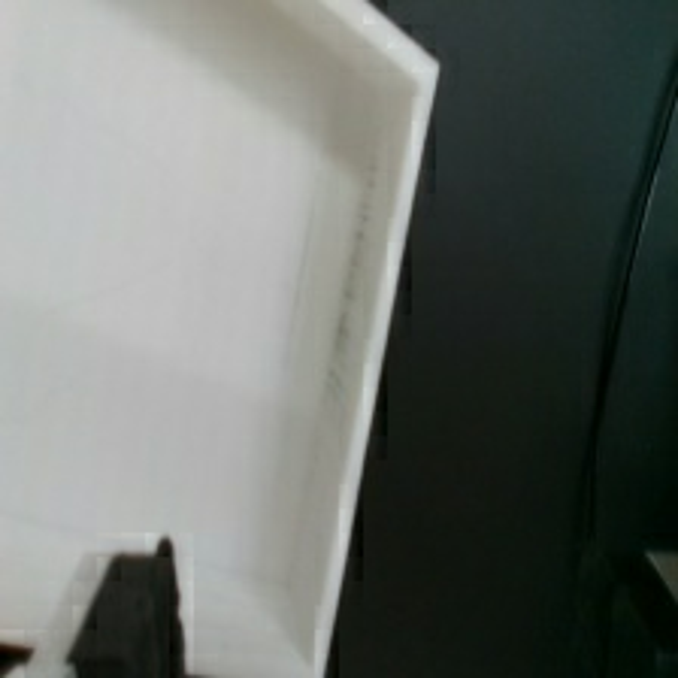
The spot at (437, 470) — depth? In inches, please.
about 11.0 in
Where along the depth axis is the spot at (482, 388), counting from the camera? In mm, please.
about 282 mm
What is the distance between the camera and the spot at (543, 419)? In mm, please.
about 300 mm
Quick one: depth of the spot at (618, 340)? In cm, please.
about 30.9 cm
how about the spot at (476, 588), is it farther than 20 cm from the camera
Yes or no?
yes
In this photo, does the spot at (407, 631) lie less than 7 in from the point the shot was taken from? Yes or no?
no
